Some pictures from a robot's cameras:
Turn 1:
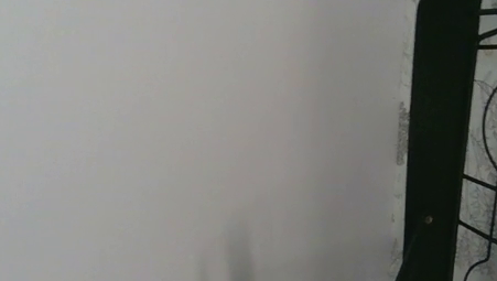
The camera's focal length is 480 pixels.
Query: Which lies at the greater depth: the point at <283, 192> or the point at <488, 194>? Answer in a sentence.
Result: As for the point at <283, 192> and the point at <488, 194>, the farther away is the point at <283, 192>.
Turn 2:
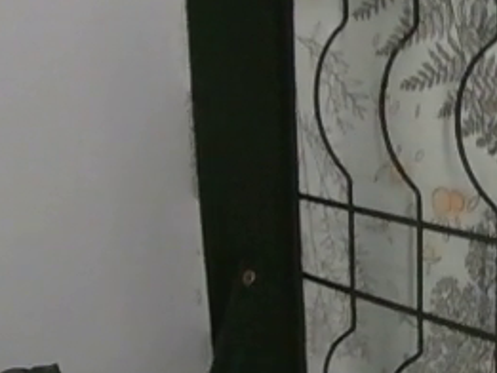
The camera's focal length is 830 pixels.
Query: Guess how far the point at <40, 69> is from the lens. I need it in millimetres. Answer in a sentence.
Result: The estimated depth of the point at <40, 69> from the camera is 390 millimetres.
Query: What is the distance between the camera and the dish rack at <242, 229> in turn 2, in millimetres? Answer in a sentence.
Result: The estimated depth of the dish rack at <242, 229> in turn 2 from the camera is 341 millimetres.
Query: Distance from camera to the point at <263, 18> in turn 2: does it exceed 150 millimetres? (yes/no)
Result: Yes.
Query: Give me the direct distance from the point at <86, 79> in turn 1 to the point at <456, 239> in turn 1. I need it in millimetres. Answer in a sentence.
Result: In the real scene, the point at <86, 79> in turn 1 and the point at <456, 239> in turn 1 are separated by 284 millimetres, point to point.
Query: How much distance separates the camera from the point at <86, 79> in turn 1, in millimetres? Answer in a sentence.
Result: The point at <86, 79> in turn 1 appears at a camera distance of 325 millimetres.
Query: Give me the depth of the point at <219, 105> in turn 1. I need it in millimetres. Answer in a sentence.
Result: From the look of it, the point at <219, 105> in turn 1 is 362 millimetres from the camera.
